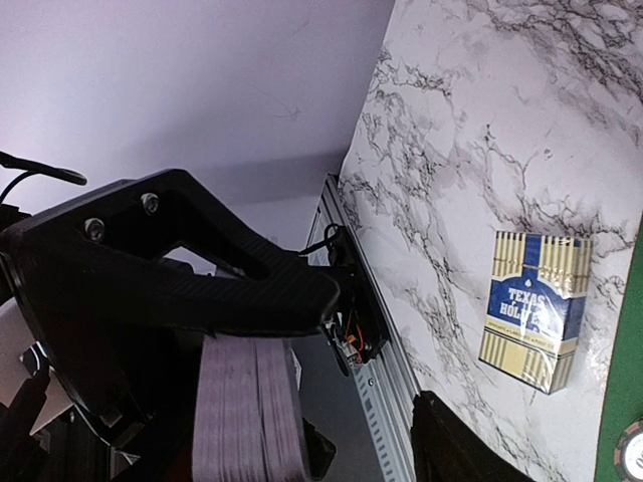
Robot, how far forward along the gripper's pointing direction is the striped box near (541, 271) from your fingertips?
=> 82 mm ahead.
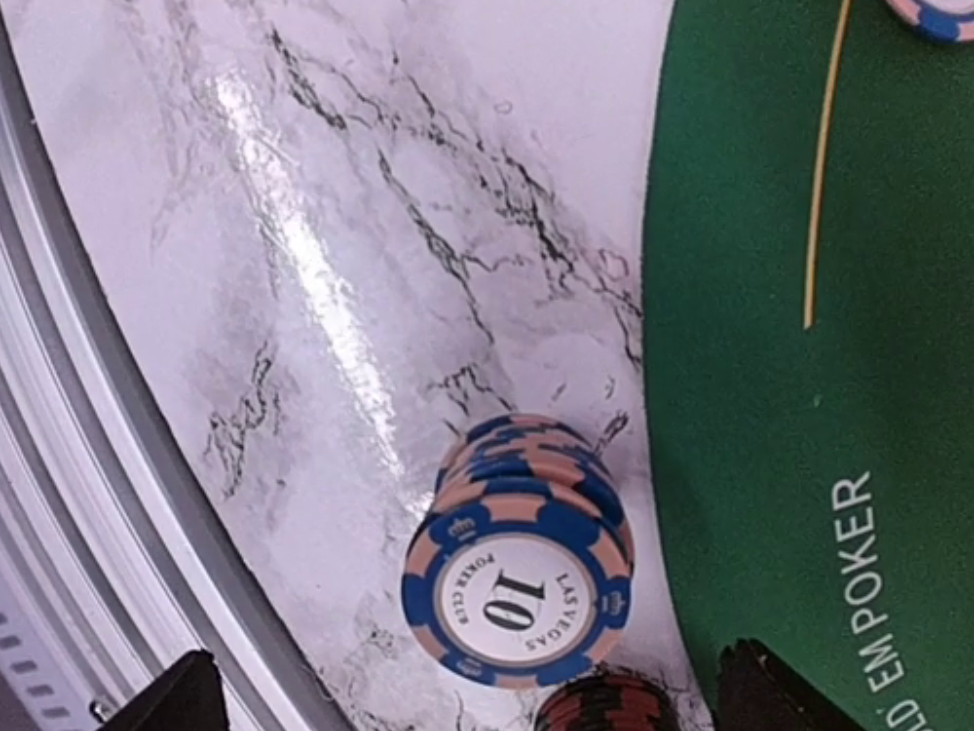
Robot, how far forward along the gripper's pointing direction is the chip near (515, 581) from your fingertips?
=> 19 mm ahead.
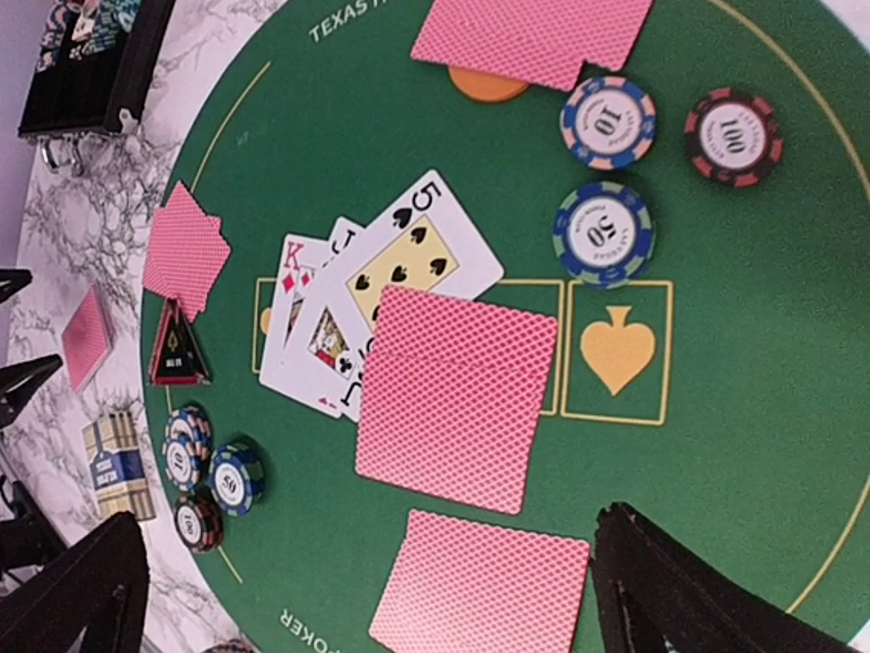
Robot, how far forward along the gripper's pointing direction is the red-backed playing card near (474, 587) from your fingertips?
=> 67 mm ahead.
